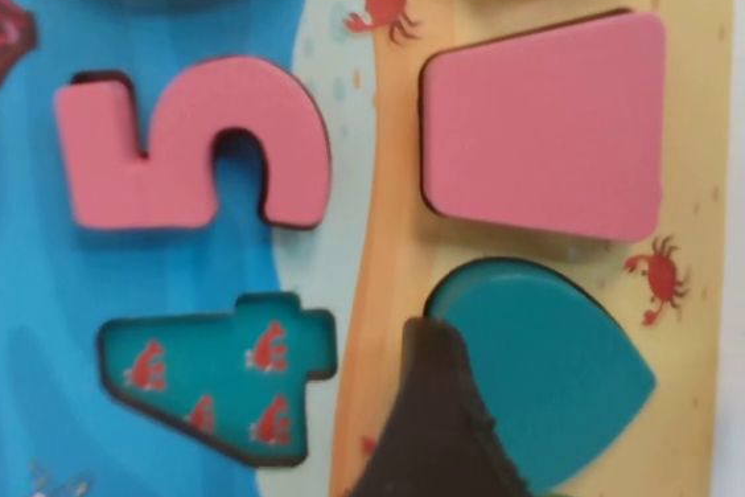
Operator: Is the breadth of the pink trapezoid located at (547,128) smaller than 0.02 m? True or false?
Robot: false
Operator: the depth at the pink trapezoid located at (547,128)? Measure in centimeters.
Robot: In camera coordinates, the pink trapezoid located at (547,128) has a depth of 11 cm.
